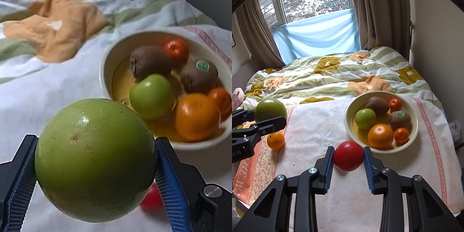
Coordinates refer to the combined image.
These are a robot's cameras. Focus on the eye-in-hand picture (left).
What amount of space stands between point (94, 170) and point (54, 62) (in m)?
0.540

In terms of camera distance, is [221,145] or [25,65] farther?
[25,65]

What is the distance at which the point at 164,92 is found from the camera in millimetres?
291

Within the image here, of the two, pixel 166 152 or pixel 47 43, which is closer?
pixel 166 152

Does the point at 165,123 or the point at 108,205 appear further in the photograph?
the point at 165,123

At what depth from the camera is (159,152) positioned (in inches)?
4.25

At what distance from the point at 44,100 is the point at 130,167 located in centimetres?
24.8

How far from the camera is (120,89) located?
33.9 cm

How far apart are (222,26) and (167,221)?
2.966 ft

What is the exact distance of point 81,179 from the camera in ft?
0.274

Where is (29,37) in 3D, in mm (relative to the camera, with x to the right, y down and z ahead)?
(-221, -198, 606)

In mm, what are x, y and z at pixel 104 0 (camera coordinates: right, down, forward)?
(-32, -343, 715)

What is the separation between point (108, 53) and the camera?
33.1 centimetres

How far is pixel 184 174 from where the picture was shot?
3.55 inches

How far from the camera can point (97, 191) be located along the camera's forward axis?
0.085 metres

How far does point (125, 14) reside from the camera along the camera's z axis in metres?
0.711

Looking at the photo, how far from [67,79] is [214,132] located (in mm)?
202
